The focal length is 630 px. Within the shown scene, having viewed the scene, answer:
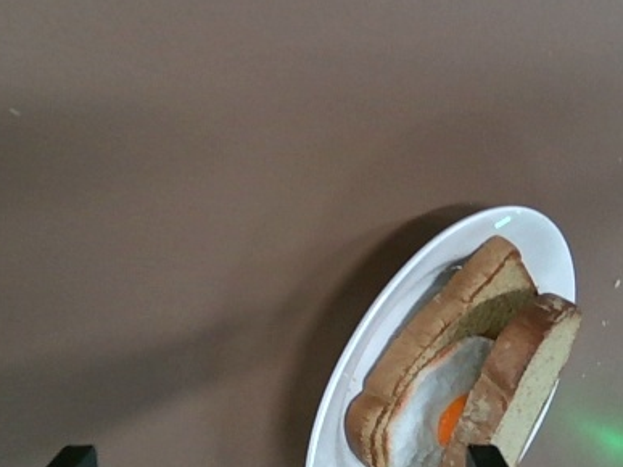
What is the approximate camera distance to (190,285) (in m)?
0.25

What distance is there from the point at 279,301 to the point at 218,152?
0.259ft

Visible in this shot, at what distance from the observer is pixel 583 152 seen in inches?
16.71

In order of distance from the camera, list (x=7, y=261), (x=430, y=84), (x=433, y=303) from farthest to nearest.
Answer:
(x=433, y=303), (x=430, y=84), (x=7, y=261)

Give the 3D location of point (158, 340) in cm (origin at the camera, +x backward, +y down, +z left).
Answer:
(-24.7, 4.2, 6.0)

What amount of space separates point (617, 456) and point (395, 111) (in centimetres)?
57.6

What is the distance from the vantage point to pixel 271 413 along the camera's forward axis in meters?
0.30

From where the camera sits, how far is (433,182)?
12.93 inches

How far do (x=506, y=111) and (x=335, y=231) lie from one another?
0.440 ft

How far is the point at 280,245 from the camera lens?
274 millimetres

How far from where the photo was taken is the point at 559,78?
0.38 meters

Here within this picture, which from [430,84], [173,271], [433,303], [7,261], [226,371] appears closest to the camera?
[7,261]

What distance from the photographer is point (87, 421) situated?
0.24 meters

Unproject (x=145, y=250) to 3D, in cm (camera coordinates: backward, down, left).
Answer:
(-23.1, 0.6, 6.1)

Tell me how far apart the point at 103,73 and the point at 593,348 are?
19.10 inches

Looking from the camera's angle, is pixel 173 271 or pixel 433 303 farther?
pixel 433 303

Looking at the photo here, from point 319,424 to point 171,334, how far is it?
7.7 centimetres

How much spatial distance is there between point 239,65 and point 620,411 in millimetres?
589

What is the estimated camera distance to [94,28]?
7.73 inches

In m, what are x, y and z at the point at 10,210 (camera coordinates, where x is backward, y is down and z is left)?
(-0.197, -0.007, 0.095)

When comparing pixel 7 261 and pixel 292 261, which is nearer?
pixel 7 261

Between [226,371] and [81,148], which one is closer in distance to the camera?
[81,148]

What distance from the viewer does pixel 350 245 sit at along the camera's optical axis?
0.989 feet
